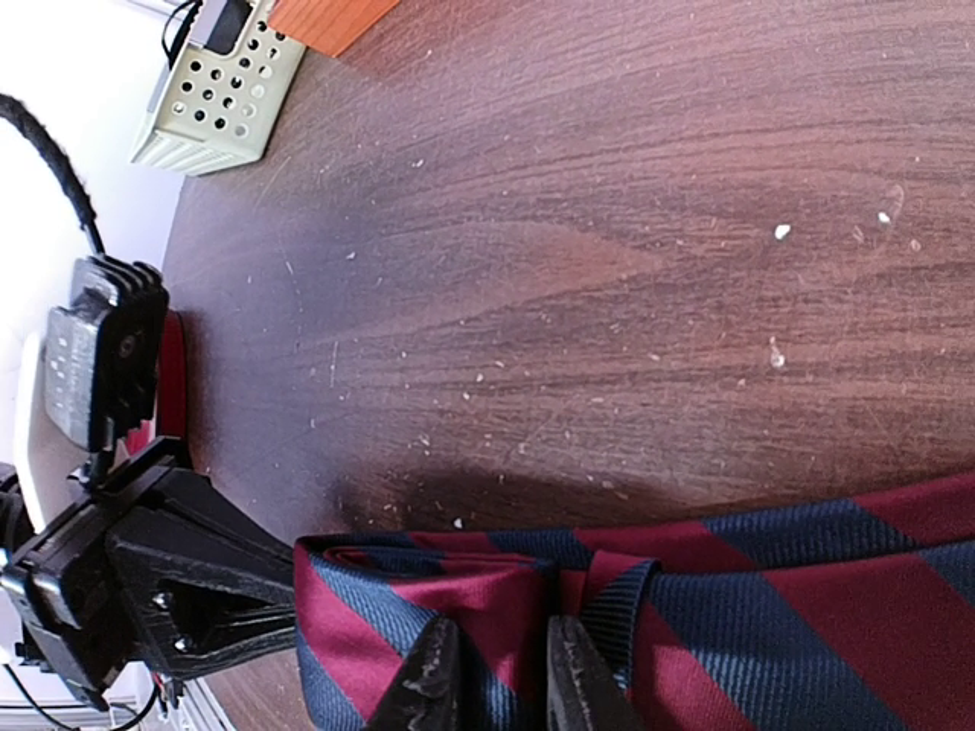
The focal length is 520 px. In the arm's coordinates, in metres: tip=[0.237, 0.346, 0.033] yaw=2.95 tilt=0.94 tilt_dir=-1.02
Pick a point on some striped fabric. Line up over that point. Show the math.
Striped fabric: at (824, 616)
Going straight down, the gripper lands at: (502, 640)
Error right in the picture ≈ 0.058 m
Error up in the picture ≈ 0.006 m
Picture right, in the arm's axes = (cos(yaw), sin(yaw)) = (cos(2.95), sin(2.95)) = (-0.982, 0.190)
Picture up, in the arm's axes = (-sin(yaw), cos(yaw)) = (-0.190, -0.982)
Move = error right × picture right + error up × picture up = 0.058 × (-0.982, 0.190) + 0.006 × (-0.190, -0.982) = (-0.058, 0.005) m
New position = tip + move = (0.237, 0.346) + (-0.058, 0.005) = (0.179, 0.351) m
Length of the move = √((-0.058)² + 0.005²) = 0.058 m
Lined up already (within 0.02 m)? 0.058 ≥ 0.02, so no
